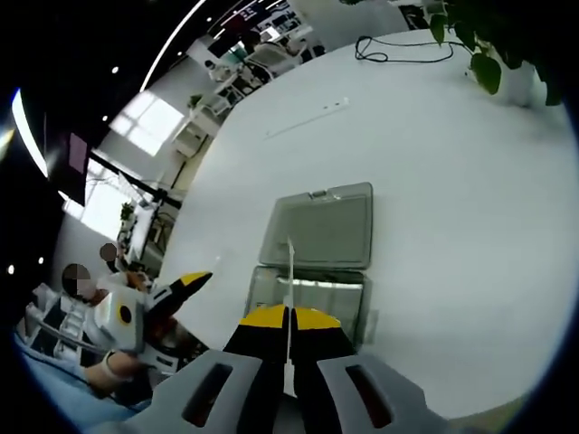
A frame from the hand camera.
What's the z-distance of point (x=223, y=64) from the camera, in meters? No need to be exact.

Approx. 2.64 meters.

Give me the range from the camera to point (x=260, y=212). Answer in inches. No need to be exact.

Approx. 16 inches.

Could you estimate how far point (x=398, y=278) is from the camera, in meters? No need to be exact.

Approx. 0.19 meters.

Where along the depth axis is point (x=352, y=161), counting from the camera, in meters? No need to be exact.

Approx. 0.30 meters.

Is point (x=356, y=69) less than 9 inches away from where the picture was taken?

No.

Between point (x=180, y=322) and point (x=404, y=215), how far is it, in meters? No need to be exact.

Approx. 0.58 meters.

